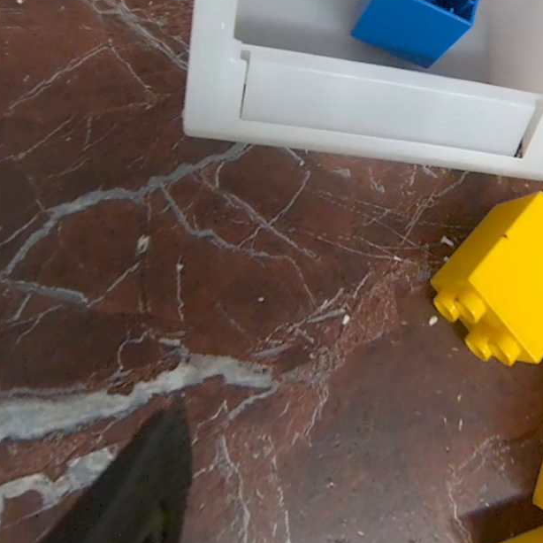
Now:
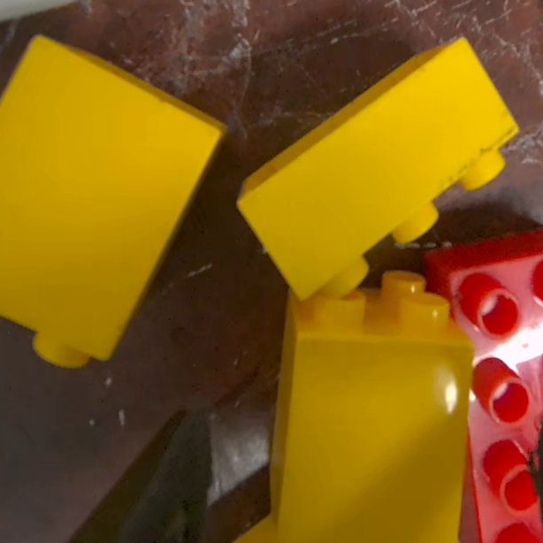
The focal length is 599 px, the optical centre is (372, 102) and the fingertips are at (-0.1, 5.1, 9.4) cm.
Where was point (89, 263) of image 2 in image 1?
[542, 309]
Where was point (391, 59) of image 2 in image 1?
out of view
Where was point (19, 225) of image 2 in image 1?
[519, 277]
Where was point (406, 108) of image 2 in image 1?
out of view
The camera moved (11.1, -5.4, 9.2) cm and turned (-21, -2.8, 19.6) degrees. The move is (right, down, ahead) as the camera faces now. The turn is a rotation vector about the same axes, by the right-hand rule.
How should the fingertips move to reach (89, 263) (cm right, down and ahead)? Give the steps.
In image 1: (542, 309)
Lens distortion: small
Corrected for the turn = (542, 309) rotated by (21, 2.8, -19.6) degrees = (588, 16)
Shift in x = 588 - 89 = 499 px
Pixels from centre = 588 - 372 = 216 px
Depth = (focal length * move right - pixels from centre * move ahead) / shift = (599 * 11.1 - 216 * 9.2) / 499 = (6648.9 - 1987.2) / 499 = 4661.7 / 499 = 9.3 cm
Right of the camera ≈ -4.4 cm
Down from the camera ≈ 2.3 cm
Offset = (right, down, depth) - fingertips = (-4.4, 2.3, 9.3) - (-0.1, 5.1, 9.4) = (-4.3, -2.8, -0.1) cm
If I closed now, would that point be between the fingertips? no
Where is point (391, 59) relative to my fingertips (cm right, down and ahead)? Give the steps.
In image 1: out of view, so can't triangulate
Estimated depth ≈ 13.7 cm
Right of the camera = (x - centre x) * depth / focal length = (391 - 372) * 13.7 / 599 = 0.4 cm
Down from the camera = (y - centre y) * depth / focal length = (59 - 102) * 13.7 / 599 = -1.0 cm
Offset = (right, down, depth) - fingertips = (0.4, -1.0, 13.7) - (-0.1, 5.1, 9.4) = (0.5, -6.1, 4.3) cm
If I closed now, would that point be between the fingertips? no
